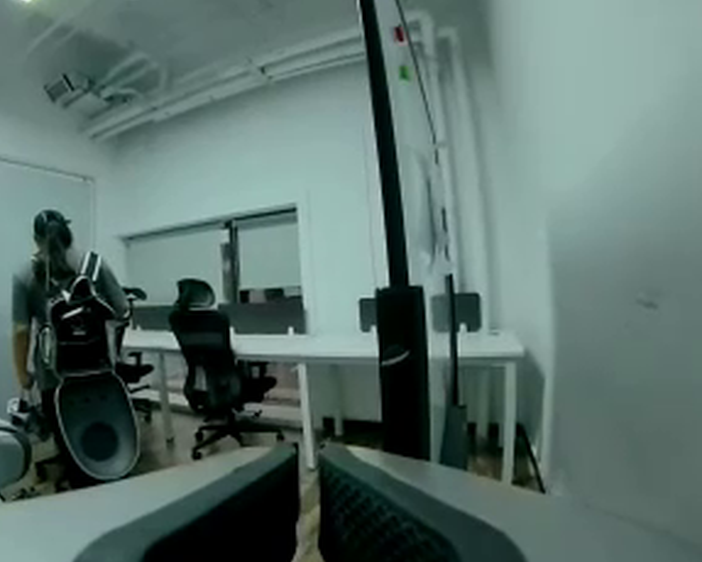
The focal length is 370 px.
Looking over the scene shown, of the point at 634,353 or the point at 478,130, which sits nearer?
the point at 634,353

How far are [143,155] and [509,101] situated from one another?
3420 mm

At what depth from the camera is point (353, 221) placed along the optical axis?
2.698 metres

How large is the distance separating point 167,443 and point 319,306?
160.2 centimetres

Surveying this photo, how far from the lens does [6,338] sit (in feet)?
7.446

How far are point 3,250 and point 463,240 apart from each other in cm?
365.7

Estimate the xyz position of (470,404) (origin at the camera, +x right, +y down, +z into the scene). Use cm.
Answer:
(80.9, 82.6, 240.5)

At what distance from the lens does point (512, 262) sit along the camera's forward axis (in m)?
2.465

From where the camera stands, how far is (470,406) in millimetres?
2404

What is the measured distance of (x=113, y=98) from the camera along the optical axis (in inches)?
116.24

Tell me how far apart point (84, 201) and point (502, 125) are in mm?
3817

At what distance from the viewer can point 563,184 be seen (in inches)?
49.19

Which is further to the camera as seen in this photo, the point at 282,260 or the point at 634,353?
the point at 282,260

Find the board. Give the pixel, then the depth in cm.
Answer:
(380, 101), 31.0 cm

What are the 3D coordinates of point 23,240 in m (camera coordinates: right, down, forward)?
(-2.826, -0.324, 2.472)

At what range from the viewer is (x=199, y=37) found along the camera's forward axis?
2.913 metres

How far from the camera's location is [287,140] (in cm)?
286.8

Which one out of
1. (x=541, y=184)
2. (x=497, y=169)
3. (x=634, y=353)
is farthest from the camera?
(x=497, y=169)
